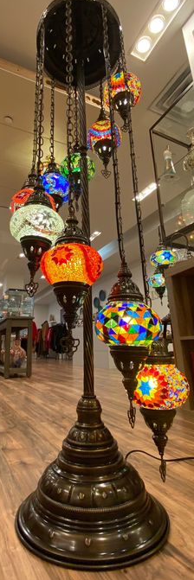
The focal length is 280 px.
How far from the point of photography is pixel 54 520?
52cm

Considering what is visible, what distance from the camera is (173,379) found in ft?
1.70

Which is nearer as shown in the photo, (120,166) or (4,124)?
(4,124)

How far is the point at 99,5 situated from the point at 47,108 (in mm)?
1933

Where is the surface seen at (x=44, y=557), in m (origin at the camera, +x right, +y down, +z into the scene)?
(-0.09, 0.46, 0.48)

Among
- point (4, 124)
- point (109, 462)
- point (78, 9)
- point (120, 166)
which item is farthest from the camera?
point (120, 166)

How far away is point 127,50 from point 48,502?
2.65 meters

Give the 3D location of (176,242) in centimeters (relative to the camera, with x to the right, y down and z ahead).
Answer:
(63, -38, 221)

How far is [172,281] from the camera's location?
6.28 ft

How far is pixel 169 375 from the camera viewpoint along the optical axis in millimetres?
519

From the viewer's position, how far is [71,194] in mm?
585

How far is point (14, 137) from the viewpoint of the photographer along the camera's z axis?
9.10ft

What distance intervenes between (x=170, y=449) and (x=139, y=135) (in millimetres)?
2828

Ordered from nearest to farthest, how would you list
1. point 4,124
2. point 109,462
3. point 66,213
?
point 109,462
point 4,124
point 66,213

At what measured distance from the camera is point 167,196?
2332mm

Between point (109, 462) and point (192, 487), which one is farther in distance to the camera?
point (192, 487)

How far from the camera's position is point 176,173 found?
7.52 feet

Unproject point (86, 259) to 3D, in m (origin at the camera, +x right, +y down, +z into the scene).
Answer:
(-0.02, -0.06, 0.53)

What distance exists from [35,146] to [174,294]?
141cm

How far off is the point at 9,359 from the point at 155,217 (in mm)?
3384

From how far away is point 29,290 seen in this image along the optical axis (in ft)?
2.43

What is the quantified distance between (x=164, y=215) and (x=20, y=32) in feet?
5.38
